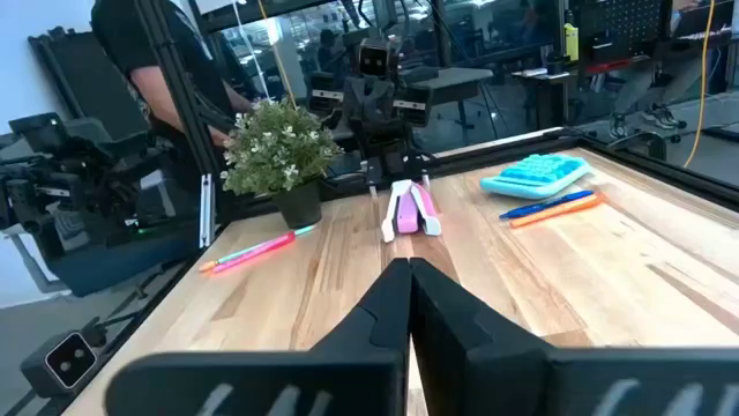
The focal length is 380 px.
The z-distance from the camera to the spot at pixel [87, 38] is 2620 mm.
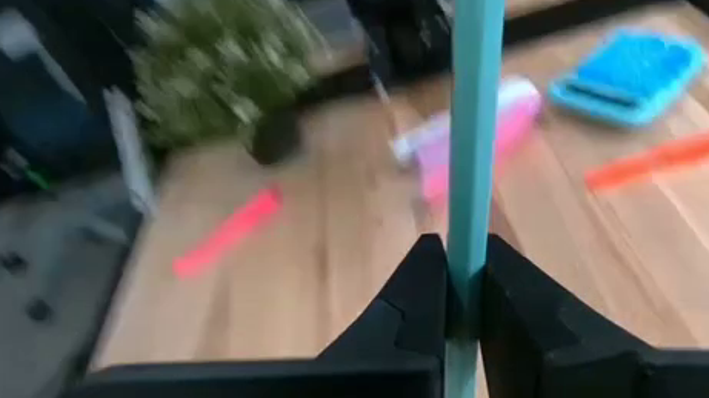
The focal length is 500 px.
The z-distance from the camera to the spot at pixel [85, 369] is 486 mm.
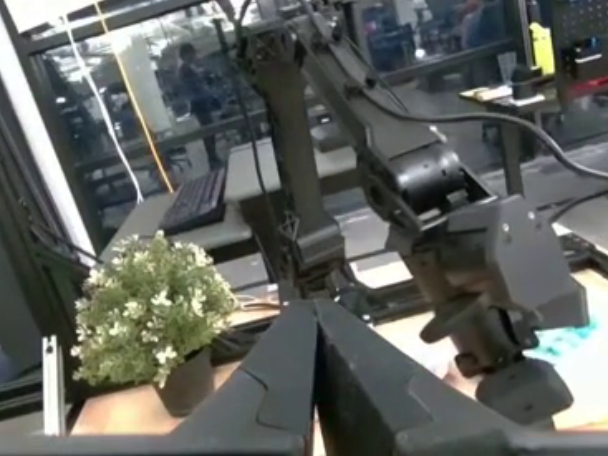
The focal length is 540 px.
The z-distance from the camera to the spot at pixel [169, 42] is 3441 mm.
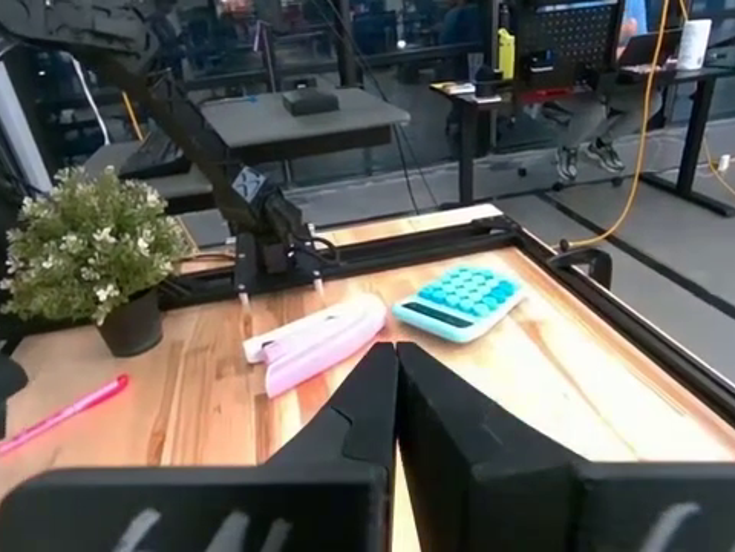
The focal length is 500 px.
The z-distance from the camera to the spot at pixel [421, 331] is 583 mm.
